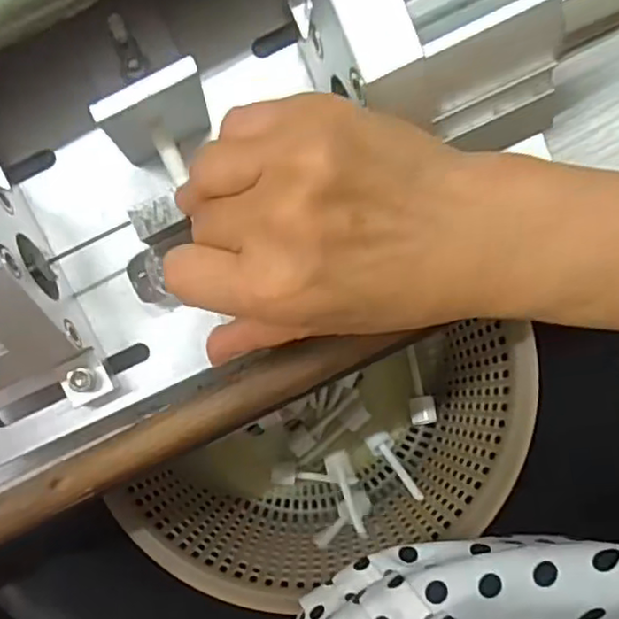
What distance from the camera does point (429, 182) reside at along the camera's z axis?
199 millimetres

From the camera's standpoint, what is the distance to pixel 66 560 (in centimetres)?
41.6

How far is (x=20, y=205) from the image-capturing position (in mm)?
267

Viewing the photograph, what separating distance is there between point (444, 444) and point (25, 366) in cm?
37.7

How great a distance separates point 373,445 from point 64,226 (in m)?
0.343

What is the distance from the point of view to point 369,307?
0.200m

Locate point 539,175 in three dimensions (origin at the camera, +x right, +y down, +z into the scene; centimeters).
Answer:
(6.7, -3.7, 20.6)

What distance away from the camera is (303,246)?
0.182m

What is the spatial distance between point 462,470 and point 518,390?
0.078 metres

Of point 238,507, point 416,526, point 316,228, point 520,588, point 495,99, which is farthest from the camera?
point 238,507

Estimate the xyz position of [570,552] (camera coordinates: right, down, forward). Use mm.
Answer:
(106, 101, 261)

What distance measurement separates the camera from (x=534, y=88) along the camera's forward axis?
24.3 centimetres

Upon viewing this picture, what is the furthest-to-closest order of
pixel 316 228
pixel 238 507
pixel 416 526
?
pixel 238 507 > pixel 416 526 > pixel 316 228

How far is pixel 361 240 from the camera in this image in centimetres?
19.0

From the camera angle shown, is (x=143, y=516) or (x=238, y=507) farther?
(x=238, y=507)

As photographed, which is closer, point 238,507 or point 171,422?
point 171,422

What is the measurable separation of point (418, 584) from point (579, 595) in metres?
0.077

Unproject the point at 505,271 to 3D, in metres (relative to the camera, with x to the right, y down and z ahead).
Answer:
(0.058, -0.010, 0.204)

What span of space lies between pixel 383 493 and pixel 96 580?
252mm

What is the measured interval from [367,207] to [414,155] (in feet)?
0.081

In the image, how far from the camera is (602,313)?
207mm

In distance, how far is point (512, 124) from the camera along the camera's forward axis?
248 millimetres

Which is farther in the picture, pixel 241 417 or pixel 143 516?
pixel 143 516
